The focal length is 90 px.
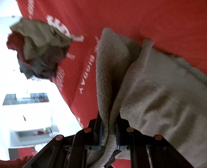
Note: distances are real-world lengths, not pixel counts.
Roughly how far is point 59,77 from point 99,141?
749 millimetres

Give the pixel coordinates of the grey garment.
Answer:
(171, 98)

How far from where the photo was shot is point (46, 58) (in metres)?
0.654

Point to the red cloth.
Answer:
[140, 15]

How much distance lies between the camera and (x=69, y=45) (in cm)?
63.6

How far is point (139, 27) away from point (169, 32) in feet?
0.216

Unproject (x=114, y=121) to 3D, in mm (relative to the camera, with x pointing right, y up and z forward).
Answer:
(12, -39, 92)

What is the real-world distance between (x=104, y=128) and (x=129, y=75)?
0.243 ft

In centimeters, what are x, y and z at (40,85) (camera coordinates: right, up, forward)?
(-246.8, -4.5, 306.0)

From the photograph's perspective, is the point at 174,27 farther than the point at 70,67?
No

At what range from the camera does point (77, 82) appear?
534mm

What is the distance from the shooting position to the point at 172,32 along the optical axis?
0.109 metres

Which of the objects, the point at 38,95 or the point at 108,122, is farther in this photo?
the point at 38,95

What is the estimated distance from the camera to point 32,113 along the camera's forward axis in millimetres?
2655

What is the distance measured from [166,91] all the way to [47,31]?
0.730 meters

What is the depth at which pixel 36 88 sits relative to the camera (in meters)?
2.943

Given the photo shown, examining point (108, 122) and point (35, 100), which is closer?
point (108, 122)

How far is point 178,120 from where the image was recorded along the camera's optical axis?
14.9cm

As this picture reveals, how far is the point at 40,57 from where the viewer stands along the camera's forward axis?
62.2 centimetres
